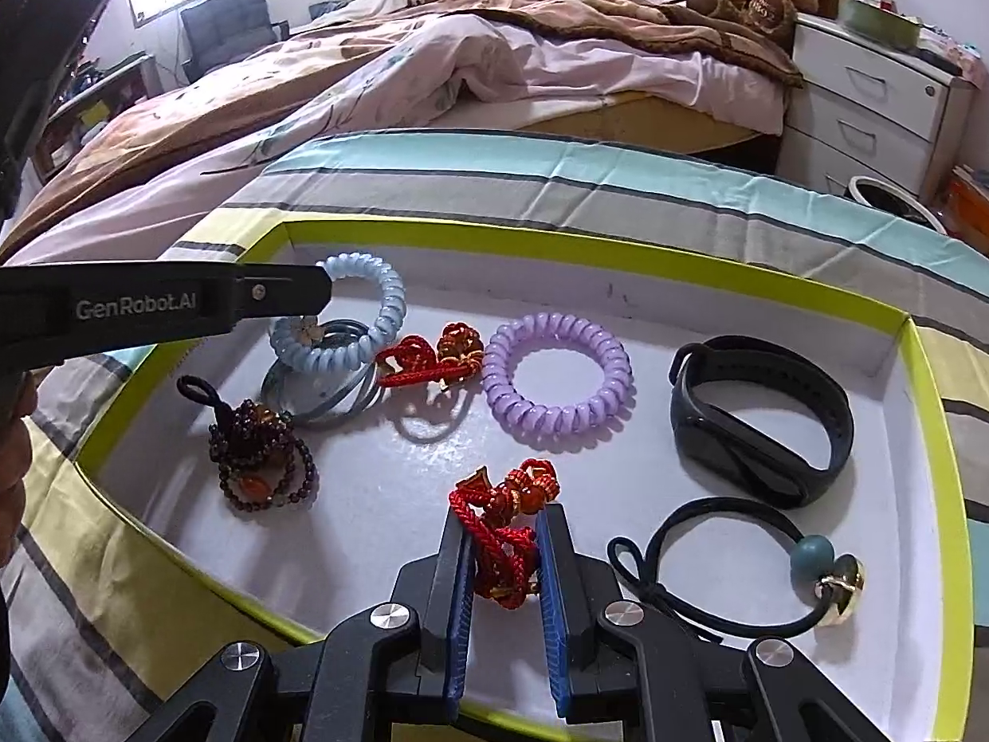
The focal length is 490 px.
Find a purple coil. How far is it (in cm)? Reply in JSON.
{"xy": [515, 411], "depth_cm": 15.8}
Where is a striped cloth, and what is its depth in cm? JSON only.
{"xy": [112, 623], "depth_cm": 12.2}
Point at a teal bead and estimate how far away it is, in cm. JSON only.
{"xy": [812, 555], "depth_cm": 11.0}
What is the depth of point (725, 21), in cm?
83.3
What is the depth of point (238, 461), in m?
0.144
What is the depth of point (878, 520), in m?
0.122
